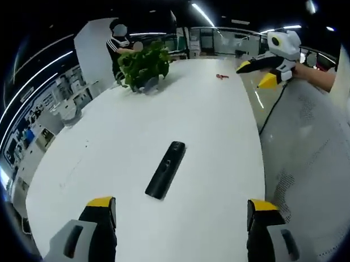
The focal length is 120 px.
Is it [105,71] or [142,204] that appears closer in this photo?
[142,204]

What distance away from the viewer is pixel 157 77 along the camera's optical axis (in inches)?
23.23

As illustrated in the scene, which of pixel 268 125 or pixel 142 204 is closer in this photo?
pixel 142 204

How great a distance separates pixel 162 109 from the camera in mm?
473

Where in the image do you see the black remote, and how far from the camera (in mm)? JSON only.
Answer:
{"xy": [165, 177], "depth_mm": 240}

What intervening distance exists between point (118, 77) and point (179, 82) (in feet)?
1.314

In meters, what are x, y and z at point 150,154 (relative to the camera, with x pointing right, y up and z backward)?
(-0.067, -0.063, -0.312)

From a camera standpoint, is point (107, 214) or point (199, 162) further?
point (199, 162)

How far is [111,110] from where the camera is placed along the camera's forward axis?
1.910ft

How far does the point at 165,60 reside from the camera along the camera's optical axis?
0.642 m

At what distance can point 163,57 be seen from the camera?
0.628m

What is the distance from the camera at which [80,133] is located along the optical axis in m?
0.487

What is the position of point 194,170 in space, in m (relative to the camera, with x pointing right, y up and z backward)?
(0.044, -0.088, -0.255)

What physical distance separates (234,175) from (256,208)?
180 millimetres

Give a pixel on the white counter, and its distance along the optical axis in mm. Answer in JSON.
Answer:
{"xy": [210, 125], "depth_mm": 356}

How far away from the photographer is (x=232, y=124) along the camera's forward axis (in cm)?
34.4

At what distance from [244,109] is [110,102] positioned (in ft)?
2.424

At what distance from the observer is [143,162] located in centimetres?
29.6

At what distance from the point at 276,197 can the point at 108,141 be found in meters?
0.532
